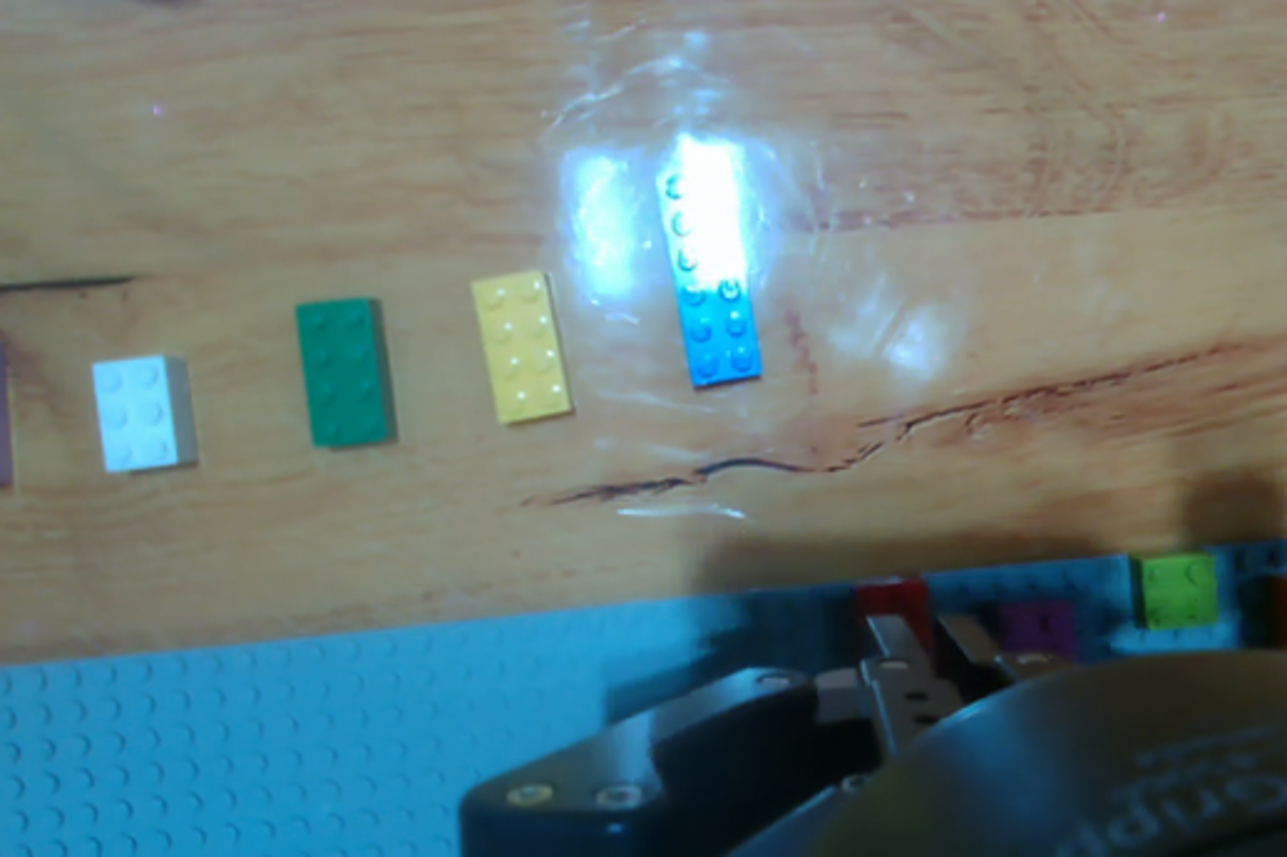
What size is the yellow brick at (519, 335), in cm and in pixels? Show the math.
True size ≈ 3.2 cm
Edge pixels: (508, 277), (536, 419)
Size in the image = √((536 - 508)² + (419 - 277)²) = 145 px
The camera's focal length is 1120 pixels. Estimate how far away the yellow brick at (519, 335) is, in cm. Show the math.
Depth = focal length · true size / size in the image = 1120 · 3.2 / 145 = 24.7 cm
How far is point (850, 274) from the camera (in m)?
0.261
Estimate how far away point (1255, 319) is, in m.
0.263
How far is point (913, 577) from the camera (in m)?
0.258
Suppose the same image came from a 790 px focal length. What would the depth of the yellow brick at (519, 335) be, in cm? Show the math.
Depth = focal length · true size / size in the image = 790 · 3.2 / 145 = 17.4 cm
